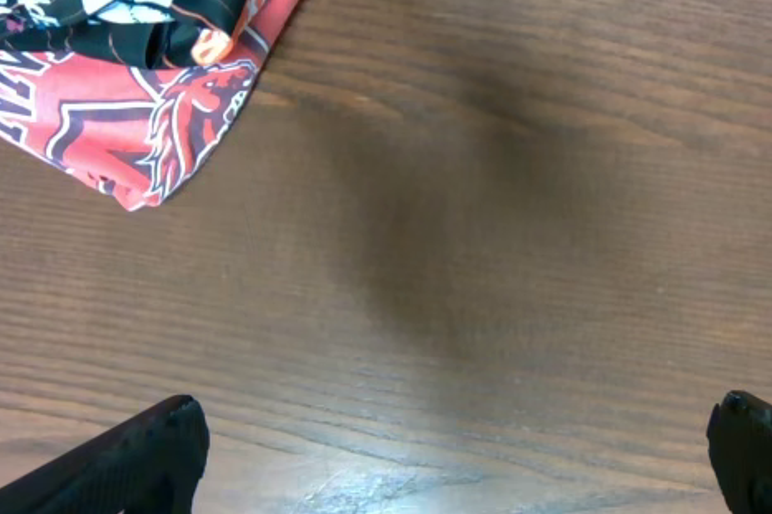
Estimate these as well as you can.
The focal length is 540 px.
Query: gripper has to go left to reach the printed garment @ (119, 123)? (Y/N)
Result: Y
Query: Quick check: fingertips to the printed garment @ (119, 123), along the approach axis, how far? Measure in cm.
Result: 19.4 cm
